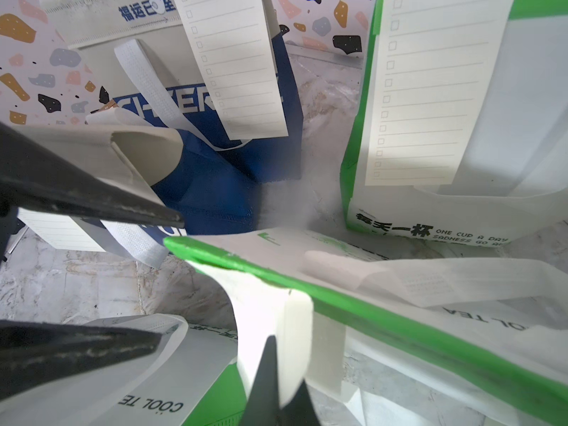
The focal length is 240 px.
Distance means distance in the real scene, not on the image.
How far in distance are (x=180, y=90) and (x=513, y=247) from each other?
43.3 cm

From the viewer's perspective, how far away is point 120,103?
0.270 meters

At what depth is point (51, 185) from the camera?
7.7 cm

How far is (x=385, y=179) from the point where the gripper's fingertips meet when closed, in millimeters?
163

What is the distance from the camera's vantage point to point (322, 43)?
0.477 m

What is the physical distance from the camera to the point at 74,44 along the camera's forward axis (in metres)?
0.218

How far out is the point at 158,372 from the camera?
19.8 cm

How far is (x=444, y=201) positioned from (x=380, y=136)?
0.319ft

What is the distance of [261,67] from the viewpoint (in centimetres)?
20.3

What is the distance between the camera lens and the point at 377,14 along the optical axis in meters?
0.143

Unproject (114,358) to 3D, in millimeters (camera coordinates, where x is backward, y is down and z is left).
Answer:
(-84, 48, 61)

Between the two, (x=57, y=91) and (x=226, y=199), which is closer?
(x=226, y=199)

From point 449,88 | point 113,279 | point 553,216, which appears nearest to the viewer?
point 449,88

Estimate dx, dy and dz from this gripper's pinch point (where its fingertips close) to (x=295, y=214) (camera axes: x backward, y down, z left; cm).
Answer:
(-27.9, -4.8, -1.9)

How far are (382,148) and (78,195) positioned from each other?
0.189 metres

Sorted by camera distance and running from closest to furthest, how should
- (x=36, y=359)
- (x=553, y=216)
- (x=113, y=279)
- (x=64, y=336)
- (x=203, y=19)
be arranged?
(x=36, y=359) → (x=64, y=336) → (x=203, y=19) → (x=553, y=216) → (x=113, y=279)

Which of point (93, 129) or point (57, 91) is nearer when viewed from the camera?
point (93, 129)

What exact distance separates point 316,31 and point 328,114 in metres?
0.174

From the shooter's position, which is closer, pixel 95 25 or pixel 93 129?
pixel 93 129

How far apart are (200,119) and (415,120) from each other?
0.728 feet

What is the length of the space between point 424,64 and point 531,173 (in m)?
0.126

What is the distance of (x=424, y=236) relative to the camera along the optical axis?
284mm

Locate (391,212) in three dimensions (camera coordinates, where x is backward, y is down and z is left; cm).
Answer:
(-25.5, -0.1, -11.3)

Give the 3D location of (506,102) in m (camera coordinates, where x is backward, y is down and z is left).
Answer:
(-0.165, -0.070, -0.151)

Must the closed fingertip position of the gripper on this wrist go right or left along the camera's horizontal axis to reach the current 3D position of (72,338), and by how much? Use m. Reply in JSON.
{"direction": "left", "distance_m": 0.084}

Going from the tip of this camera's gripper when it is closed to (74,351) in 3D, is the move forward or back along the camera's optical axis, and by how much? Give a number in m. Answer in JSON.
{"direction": "back", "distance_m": 0.018}

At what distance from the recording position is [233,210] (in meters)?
0.300
